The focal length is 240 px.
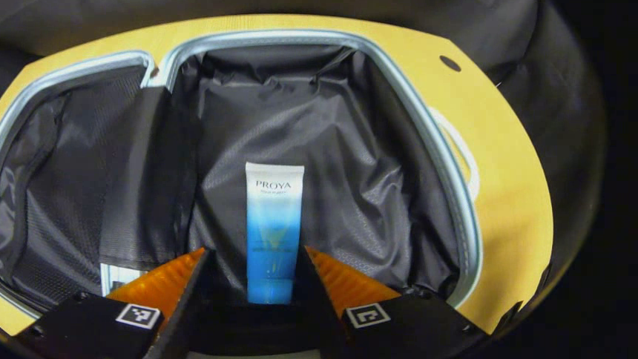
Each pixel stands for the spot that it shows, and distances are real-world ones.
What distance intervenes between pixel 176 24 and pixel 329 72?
11.61 inches

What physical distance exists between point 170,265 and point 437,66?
0.504 metres

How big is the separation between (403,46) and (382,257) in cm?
41.0

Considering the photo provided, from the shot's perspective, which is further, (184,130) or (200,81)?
(200,81)

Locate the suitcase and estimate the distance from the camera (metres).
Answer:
[438,136], 0.170 metres

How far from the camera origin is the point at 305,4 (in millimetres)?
310

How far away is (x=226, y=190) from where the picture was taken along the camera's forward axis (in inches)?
6.92

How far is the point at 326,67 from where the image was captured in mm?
238

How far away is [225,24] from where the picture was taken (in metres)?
0.286

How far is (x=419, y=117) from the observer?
17.9cm

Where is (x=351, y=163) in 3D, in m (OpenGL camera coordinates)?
(0.030, 0.016, -0.214)

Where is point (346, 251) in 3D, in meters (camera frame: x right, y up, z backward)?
(0.025, -0.066, -0.184)

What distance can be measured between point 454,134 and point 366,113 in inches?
6.26

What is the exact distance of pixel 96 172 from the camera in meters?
0.120

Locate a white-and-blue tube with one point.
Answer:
[273,225]

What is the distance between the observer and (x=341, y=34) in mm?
207

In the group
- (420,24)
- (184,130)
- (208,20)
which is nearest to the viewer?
(184,130)

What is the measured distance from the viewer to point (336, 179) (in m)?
0.205

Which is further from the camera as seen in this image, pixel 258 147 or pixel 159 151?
pixel 258 147
